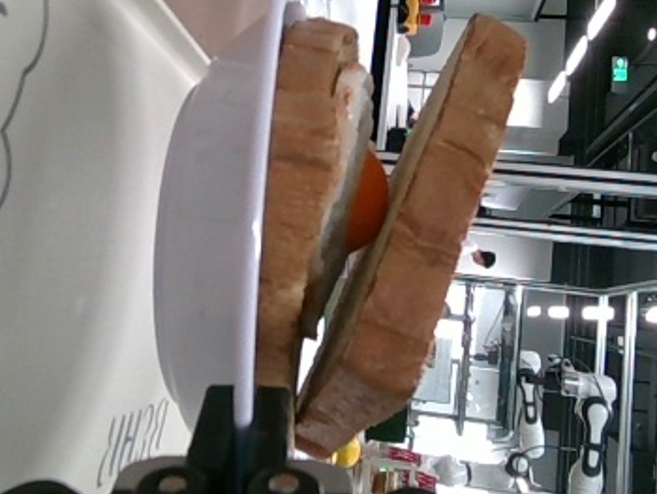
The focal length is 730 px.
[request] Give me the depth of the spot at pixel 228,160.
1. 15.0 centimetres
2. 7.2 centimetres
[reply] 1. 15.0 centimetres
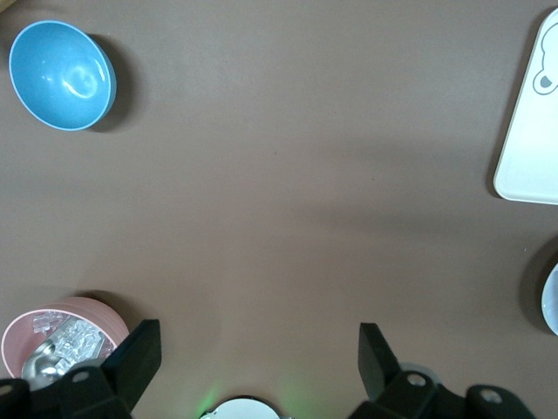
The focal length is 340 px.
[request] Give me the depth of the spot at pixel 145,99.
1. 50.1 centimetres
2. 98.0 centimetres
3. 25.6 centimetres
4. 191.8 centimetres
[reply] 1. 50.1 centimetres
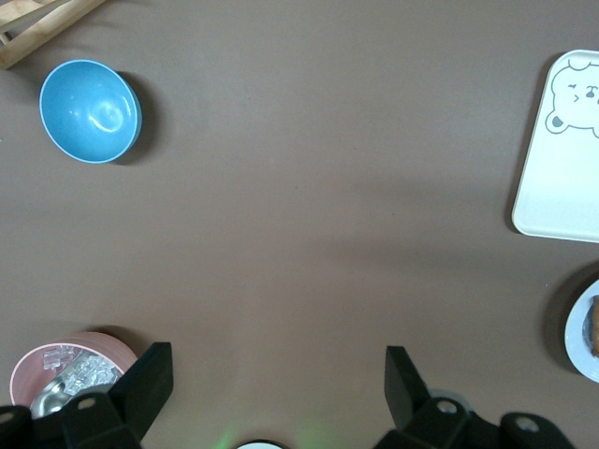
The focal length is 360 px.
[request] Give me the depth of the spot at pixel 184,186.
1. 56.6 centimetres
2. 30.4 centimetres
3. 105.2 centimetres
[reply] 1. 56.6 centimetres
